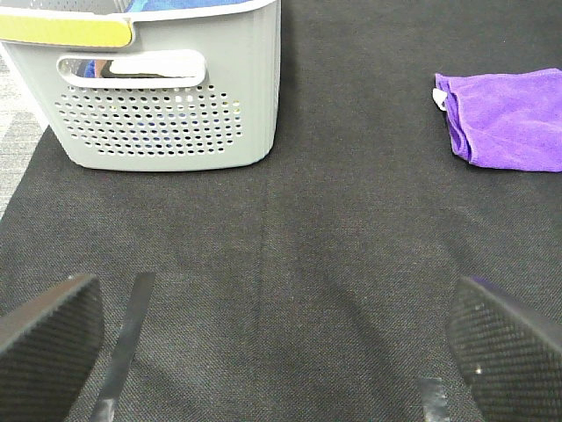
* **viewer distance to the point at column 97, row 92:** 38.9 cm.
* **the point at column 389, row 352 distance to camera:** 35.1 cm.
* **distance from camera to the point at column 283, row 349:** 35.2 cm.
* **depth reading for the point at column 155, row 213:** 44.6 cm.
* **Distance (the point at column 155, row 213, the point at column 97, row 92):** 12.9 cm.
* **the point at column 524, row 312 z-depth:** 9.3 cm.
